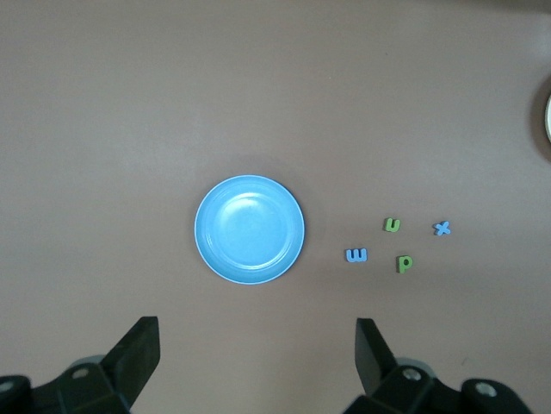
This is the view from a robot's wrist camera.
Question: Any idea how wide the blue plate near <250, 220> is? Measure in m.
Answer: 0.199 m

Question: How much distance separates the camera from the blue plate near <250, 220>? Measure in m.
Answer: 0.622 m

